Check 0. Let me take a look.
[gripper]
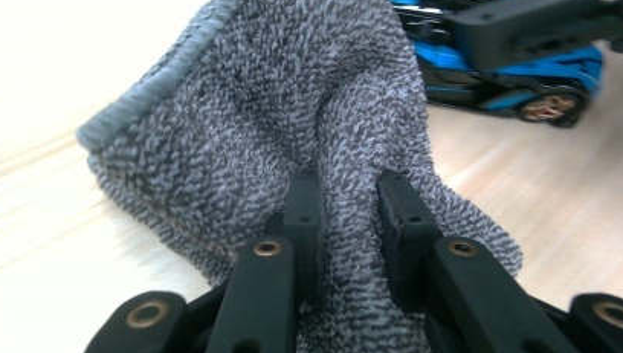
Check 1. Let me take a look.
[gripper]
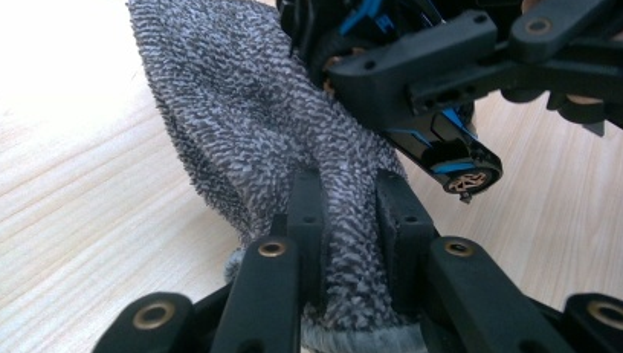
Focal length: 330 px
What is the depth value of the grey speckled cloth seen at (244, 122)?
about 106 millimetres
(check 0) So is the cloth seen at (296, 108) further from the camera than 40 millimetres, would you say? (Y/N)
Y
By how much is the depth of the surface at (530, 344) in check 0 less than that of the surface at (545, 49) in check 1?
24 millimetres
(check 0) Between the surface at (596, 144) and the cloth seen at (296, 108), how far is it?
about 151 millimetres
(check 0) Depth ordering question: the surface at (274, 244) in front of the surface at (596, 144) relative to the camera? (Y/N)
Y
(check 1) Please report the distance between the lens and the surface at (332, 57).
about 87 millimetres
